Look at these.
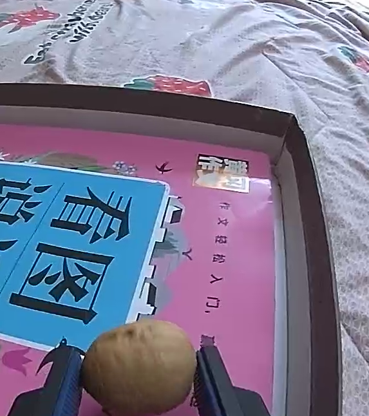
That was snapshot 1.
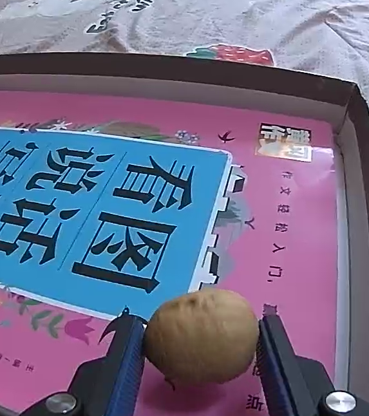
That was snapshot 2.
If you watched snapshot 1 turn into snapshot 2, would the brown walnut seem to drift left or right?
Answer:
Right
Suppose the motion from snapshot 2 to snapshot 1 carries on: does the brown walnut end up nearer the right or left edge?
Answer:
Left
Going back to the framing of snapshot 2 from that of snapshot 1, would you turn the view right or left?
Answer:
Left
